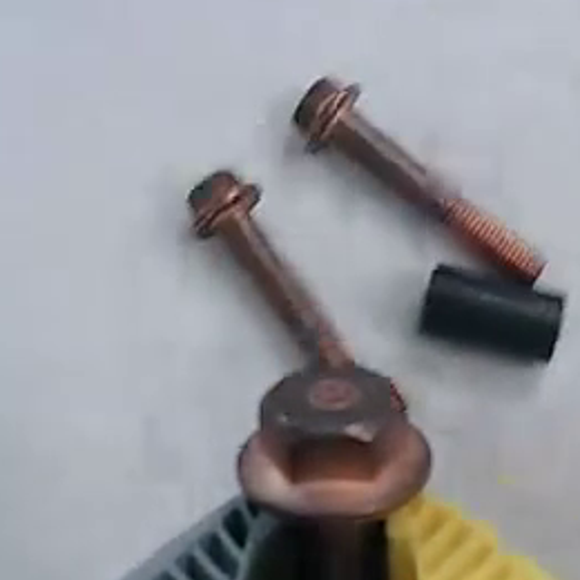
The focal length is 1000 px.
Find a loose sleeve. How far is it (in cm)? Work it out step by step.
Position in the image: (491, 311)
Endpoints: (425, 297), (559, 331)
Span in pixels = √((559 - 425)² + (331 - 297)²) = 138 px
Physical span ≈ 3.3 cm
Distance from the camera = focal length · physical span / span in pixels = 1000 · 3.3 / 138 = 23.9 cm
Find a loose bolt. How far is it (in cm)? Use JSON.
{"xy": [262, 253], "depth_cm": 25.3}
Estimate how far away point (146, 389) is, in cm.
25.4
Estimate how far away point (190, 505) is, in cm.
24.8
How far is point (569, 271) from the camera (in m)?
0.25
